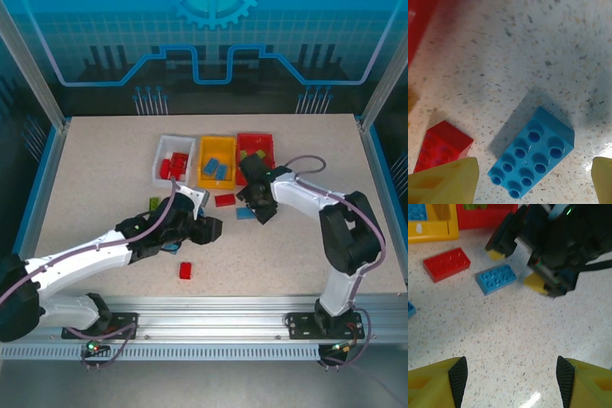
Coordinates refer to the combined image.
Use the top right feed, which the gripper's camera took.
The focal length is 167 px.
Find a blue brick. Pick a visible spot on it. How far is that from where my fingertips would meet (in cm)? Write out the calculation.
Where the fingertips would meet: pixel (534, 165), depth: about 9.3 cm
Blue brick: pixel (530, 158), depth: about 10.9 cm
Forward = object depth - fingertip depth = 10.9 - 9.3 = 1.6 cm
Right of the fingertips: about -0.2 cm
Down from the fingertips: about 0.1 cm
Straight-line distance = sqrt(forward^2 + right^2 + down^2) = sqrt(1.6^2 + (-0.2)^2 + 0.1^2) = 1.6 cm
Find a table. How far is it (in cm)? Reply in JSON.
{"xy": [574, 55], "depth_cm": 10.0}
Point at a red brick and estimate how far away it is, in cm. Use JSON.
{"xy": [441, 147], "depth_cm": 12.7}
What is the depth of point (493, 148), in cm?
13.9
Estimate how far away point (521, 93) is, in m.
0.12
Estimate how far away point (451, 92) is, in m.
0.13
